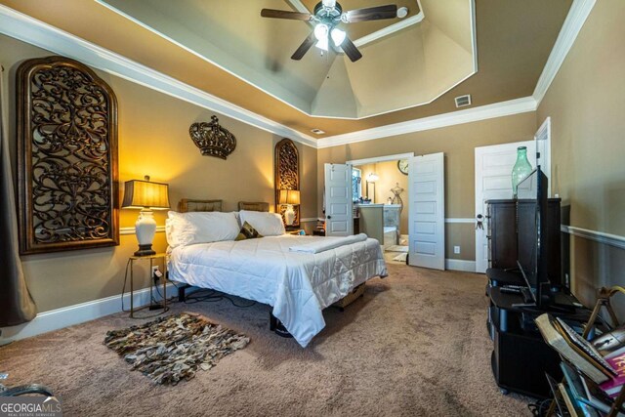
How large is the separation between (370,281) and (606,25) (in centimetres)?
319

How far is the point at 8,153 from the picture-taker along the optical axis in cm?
200

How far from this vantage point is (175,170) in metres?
3.29

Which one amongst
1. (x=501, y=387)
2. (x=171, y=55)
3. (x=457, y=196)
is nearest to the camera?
(x=501, y=387)

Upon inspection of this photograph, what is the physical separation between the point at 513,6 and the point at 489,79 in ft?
4.26

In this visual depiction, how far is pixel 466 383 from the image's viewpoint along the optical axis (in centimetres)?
155

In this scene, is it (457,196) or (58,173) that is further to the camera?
(457,196)

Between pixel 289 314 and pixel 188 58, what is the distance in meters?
2.84

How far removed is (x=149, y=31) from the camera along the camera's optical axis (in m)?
2.38

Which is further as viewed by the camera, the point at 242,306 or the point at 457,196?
the point at 457,196

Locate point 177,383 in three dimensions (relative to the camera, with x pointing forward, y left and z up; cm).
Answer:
(157, 83, -108)

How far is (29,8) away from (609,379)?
4.07 meters

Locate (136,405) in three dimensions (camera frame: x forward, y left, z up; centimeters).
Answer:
(140, 97, -108)

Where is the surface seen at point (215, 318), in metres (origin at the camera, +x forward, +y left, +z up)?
(2.50, 0.95, -1.08)

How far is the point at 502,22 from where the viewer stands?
2314 millimetres

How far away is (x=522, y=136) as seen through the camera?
388 cm

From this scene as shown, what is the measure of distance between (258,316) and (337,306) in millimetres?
810

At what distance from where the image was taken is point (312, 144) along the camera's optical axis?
5789 mm

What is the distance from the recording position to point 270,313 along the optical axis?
2.24 meters

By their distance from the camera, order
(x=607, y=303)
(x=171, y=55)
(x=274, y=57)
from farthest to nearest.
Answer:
(x=274, y=57), (x=171, y=55), (x=607, y=303)

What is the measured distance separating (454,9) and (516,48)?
79 cm

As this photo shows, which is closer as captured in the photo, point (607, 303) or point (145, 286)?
point (607, 303)

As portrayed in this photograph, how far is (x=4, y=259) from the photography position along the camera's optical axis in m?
1.97
